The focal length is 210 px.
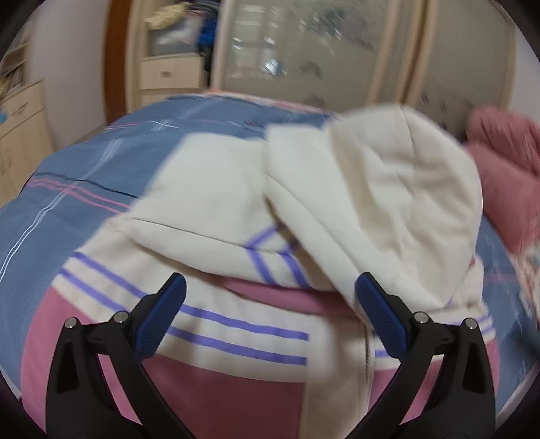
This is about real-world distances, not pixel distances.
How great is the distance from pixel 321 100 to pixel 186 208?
96.3cm

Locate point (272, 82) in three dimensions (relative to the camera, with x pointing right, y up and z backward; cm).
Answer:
(1.2, 63.2, -85.5)

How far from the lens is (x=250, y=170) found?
19.6 cm

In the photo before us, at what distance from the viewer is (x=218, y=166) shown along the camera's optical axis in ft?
0.624

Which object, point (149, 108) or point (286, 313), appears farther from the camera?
point (149, 108)

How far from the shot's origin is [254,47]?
0.738 m

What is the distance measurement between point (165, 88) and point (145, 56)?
11.47 inches

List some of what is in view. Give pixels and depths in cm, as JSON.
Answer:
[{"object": "hoodie", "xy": [236, 338], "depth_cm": 12.6}]

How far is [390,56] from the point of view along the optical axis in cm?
65.7

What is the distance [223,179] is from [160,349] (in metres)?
0.148

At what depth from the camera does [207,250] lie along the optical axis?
143 mm

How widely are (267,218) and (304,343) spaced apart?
103 mm

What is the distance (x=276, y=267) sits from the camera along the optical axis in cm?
14.4

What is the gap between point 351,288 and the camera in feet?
0.340

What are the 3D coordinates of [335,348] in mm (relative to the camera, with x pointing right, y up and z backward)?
(53, -108, -136)

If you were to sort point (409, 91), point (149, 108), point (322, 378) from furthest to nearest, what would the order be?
1. point (409, 91)
2. point (149, 108)
3. point (322, 378)

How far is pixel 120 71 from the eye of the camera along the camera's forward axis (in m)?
1.153

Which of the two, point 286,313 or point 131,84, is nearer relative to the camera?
point 286,313
